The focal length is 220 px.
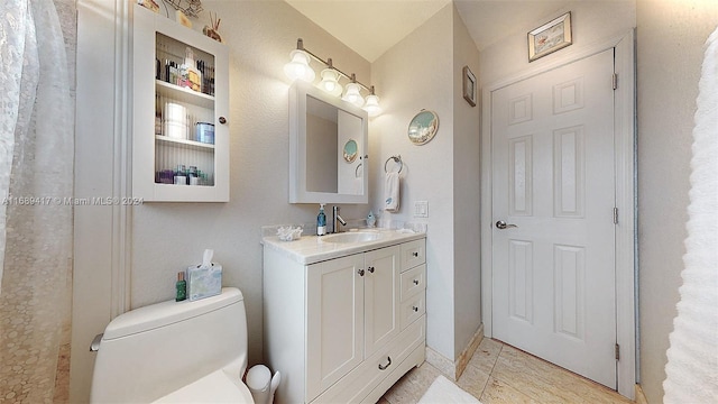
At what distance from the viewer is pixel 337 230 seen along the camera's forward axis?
5.22 ft

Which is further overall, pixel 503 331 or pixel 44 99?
pixel 503 331

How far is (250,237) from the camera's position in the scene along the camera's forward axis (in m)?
1.21

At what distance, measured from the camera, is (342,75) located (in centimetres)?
165

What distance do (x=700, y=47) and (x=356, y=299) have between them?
1.45 metres

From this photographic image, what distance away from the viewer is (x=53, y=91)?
726mm

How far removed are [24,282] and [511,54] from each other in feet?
9.13

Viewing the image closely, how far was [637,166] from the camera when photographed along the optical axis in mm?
1202

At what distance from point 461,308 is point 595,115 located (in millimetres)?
1477

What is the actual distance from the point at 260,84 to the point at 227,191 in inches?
26.2

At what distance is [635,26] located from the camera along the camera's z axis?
1.21 metres

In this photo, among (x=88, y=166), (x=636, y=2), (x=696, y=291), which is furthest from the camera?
(x=636, y=2)

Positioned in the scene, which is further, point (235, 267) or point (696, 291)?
point (235, 267)

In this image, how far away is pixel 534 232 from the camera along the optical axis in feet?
5.10

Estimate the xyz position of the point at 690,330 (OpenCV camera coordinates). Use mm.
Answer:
(1020, 395, 667)

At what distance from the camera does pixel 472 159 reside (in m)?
1.66

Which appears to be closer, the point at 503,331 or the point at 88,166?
the point at 88,166

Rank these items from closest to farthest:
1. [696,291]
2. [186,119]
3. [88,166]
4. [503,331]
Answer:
[696,291] < [88,166] < [186,119] < [503,331]

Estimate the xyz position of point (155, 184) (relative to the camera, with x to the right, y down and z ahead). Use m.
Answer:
(-0.85, -0.07, 0.90)

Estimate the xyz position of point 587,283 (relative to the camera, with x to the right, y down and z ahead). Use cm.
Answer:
(143, 51, 136)

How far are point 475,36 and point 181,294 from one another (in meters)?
2.49

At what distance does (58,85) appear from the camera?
738 millimetres

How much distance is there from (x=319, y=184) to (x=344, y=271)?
689 mm
